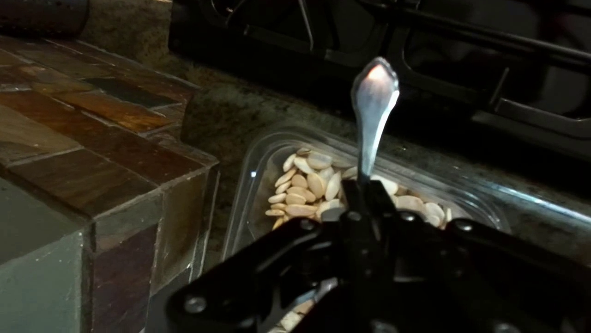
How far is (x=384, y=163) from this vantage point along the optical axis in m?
0.23

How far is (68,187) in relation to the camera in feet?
0.63

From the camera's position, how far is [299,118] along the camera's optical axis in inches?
9.61

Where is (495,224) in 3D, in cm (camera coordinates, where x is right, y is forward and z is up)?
(12.2, 20.9, -3.5)

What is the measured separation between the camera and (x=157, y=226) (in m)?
0.23

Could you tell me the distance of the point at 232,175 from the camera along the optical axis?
27.5cm

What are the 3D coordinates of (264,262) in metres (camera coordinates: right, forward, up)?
(-0.010, 0.100, -0.028)

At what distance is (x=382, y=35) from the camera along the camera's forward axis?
33.5cm

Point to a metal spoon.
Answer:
(375, 95)

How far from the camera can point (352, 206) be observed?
140 millimetres

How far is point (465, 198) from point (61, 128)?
28.7cm

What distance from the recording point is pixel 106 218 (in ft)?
0.60

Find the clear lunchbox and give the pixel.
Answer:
[244, 194]

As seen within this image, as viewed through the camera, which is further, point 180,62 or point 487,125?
point 180,62

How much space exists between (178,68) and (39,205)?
33.6 centimetres

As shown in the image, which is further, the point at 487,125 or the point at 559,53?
the point at 487,125

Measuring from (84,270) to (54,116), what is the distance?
14.8 cm

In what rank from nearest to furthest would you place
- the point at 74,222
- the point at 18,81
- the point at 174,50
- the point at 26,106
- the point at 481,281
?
the point at 481,281
the point at 74,222
the point at 26,106
the point at 18,81
the point at 174,50

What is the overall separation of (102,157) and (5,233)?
0.08 meters
